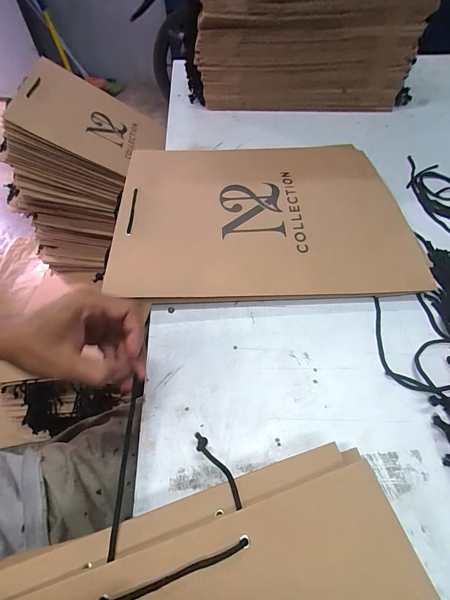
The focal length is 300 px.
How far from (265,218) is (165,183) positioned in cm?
18.3

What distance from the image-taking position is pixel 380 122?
68.5cm

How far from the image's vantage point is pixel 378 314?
1.323ft

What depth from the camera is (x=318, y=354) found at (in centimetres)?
37.0

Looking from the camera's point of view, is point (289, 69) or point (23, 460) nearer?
point (23, 460)

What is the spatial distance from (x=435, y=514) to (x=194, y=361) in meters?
0.275

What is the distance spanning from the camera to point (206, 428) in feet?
1.052

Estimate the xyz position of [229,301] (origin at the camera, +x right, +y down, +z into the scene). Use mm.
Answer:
(6, 2, 403)

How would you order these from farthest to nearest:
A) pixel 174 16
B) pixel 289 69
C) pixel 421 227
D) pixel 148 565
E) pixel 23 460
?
pixel 174 16
pixel 289 69
pixel 421 227
pixel 23 460
pixel 148 565

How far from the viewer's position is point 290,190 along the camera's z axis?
0.496 meters

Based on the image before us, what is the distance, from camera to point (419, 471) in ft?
0.982

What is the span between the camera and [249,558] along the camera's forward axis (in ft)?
0.724

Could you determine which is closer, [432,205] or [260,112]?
[432,205]

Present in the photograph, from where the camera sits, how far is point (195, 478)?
0.967 feet

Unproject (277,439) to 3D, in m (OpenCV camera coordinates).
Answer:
(0.054, 0.146, 0.315)

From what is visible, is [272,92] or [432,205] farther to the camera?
[272,92]

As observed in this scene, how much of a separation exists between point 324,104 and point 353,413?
2.323ft

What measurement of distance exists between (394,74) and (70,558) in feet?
3.084

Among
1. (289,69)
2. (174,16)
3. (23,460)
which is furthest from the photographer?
(174,16)

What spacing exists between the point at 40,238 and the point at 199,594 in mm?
1108

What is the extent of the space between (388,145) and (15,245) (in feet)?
5.085

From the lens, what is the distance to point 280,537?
226mm

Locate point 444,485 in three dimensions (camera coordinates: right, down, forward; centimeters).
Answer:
(21.2, 17.9, 29.2)
